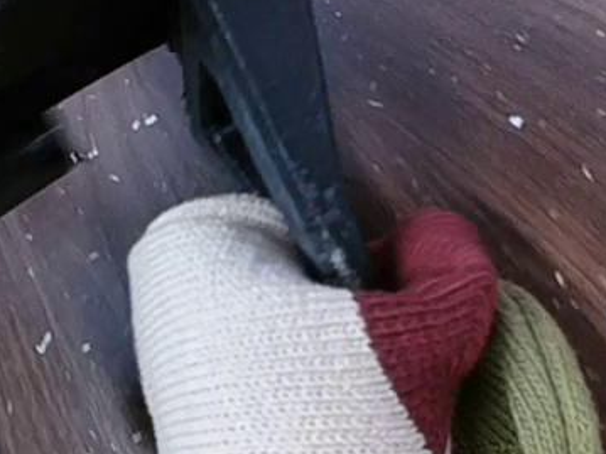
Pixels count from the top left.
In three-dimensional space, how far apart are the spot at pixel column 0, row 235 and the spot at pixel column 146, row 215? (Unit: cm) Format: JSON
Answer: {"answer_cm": 8.5}
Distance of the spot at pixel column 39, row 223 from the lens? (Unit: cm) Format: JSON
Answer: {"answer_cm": 20.1}
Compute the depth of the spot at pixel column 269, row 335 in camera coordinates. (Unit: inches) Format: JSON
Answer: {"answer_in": 2.9}
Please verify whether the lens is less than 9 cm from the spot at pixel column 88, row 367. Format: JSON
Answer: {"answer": false}
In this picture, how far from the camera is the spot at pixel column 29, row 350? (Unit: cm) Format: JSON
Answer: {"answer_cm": 17.4}
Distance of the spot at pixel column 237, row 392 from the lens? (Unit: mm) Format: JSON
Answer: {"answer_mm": 71}
